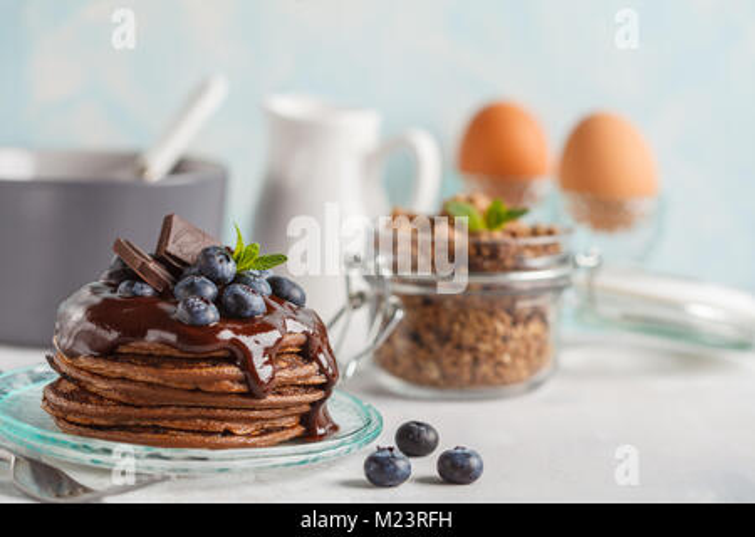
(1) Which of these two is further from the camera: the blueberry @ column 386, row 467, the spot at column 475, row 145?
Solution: The spot at column 475, row 145.
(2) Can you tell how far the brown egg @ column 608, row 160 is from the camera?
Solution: 82.5 centimeters.
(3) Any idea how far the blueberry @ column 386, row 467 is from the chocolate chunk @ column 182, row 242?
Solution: 11.0 centimeters.
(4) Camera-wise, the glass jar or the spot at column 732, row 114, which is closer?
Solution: The glass jar.
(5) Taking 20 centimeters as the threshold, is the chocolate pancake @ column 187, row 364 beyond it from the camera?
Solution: Yes.
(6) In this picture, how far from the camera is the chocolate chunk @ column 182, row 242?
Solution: 60.9 centimeters.
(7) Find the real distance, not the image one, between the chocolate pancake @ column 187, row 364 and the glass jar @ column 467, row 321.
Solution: 15.2 centimeters.
